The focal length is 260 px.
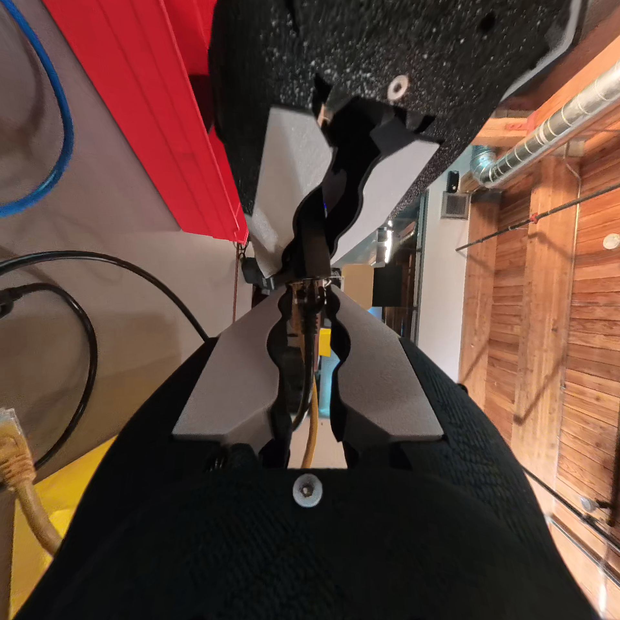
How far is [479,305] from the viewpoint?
3.957 m

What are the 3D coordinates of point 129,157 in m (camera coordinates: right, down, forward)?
(-0.208, -0.176, 0.299)

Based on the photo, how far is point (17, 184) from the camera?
0.635ft

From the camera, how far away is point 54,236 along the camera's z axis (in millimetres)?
222

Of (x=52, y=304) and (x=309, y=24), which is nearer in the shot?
(x=309, y=24)

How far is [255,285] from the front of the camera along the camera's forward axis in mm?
2881

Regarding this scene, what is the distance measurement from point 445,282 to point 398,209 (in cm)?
446.2

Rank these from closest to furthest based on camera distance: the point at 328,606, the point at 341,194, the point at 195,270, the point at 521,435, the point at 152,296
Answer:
1. the point at 328,606
2. the point at 341,194
3. the point at 152,296
4. the point at 195,270
5. the point at 521,435

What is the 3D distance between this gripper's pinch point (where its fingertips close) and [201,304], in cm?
40.6

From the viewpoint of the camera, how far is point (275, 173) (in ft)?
0.297

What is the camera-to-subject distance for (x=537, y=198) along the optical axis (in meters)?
2.732

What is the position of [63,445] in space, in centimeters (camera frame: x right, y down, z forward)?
(-23.0, 12.6, 24.2)

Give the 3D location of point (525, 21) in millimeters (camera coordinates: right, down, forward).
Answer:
(55, -74, 67)

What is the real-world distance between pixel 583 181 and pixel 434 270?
1.779 m

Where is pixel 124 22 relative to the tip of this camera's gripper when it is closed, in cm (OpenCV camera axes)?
(-14.3, -20.8, 4.7)

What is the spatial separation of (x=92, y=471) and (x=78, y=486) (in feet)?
0.076

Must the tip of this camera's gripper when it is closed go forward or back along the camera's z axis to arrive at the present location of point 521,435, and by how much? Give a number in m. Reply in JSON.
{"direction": "forward", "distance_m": 2.619}

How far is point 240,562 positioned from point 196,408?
0.037 metres

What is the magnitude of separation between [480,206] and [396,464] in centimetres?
491.6

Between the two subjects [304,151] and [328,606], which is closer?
[328,606]

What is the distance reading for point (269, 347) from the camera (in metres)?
0.093

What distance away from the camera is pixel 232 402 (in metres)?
0.072

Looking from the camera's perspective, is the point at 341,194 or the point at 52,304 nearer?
the point at 341,194

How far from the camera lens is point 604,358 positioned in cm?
234.5

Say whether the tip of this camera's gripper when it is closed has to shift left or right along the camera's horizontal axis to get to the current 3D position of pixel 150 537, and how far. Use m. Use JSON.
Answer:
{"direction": "left", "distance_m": 0.027}

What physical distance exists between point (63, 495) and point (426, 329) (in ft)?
14.439

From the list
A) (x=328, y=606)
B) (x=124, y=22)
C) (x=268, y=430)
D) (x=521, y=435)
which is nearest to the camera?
(x=328, y=606)
